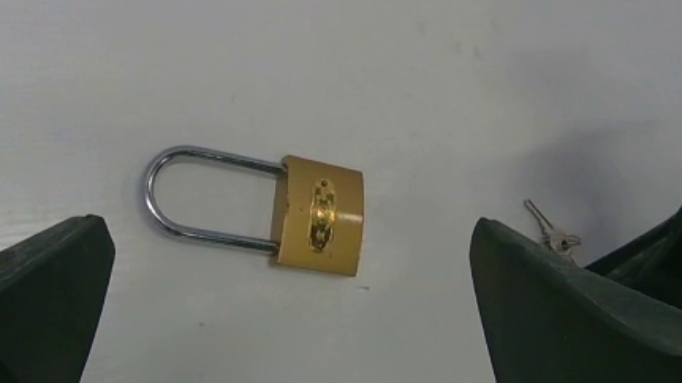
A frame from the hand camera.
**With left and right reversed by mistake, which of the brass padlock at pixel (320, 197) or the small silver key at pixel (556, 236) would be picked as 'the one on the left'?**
the small silver key

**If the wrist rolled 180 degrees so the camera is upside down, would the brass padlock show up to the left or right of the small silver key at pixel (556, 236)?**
right

